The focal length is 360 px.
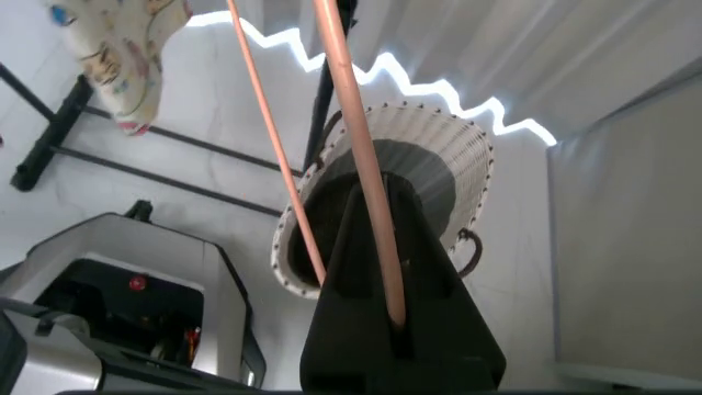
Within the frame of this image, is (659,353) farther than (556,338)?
No

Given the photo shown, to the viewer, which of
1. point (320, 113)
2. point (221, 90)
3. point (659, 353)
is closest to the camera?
point (320, 113)

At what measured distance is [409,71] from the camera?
4.192 feet

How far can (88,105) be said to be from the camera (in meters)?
1.007

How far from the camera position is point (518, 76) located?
45.41 inches

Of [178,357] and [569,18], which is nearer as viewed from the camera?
[178,357]

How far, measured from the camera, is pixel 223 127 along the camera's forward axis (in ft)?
3.537

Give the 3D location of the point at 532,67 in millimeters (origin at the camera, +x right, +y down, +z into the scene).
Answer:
(585, -421, 1101)

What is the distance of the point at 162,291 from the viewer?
2.359 feet

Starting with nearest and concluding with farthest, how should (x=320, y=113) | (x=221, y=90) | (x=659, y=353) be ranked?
(x=320, y=113), (x=659, y=353), (x=221, y=90)

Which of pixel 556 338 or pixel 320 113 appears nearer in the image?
pixel 320 113

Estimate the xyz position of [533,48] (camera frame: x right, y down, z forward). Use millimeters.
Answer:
(555, -452, 1036)

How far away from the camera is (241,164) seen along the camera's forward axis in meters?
1.062

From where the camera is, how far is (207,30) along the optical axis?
1135 millimetres

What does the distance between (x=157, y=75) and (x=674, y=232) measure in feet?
3.920

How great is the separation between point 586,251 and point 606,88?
515 millimetres

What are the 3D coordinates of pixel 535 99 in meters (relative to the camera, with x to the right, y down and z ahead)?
(0.659, -0.355, 1.221)

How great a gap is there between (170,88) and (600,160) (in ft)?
4.552

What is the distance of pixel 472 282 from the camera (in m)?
1.110

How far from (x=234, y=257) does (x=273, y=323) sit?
0.703 feet

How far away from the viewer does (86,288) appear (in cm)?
69.1

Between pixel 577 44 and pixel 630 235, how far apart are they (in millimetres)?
559

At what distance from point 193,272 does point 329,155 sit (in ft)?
1.215
